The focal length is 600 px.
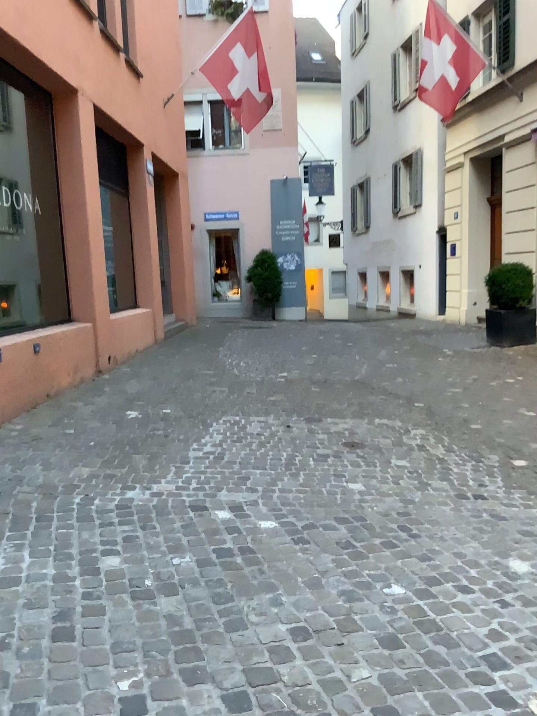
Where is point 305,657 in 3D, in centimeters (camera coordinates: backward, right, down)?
(-201, 13, 104)

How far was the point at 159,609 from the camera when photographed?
224 centimetres

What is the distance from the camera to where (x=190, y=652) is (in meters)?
2.01

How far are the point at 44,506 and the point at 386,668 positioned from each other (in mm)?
1962

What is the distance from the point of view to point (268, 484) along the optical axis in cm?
368

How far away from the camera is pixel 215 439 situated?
4.54 m

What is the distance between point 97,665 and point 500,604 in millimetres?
1577

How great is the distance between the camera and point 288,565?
266 cm

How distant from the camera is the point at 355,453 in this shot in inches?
171

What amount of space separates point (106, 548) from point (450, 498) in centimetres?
203

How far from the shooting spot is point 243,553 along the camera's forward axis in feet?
9.01

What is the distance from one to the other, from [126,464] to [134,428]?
2.85 feet

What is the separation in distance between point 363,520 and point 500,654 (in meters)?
1.16

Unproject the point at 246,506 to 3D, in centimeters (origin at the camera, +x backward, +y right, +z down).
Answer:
(-331, -12, 87)

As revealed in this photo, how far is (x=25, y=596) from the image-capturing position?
2.27 meters

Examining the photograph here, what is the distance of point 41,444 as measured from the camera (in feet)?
13.8

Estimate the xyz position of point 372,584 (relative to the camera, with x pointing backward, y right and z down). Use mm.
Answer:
(-2521, 443, 991)
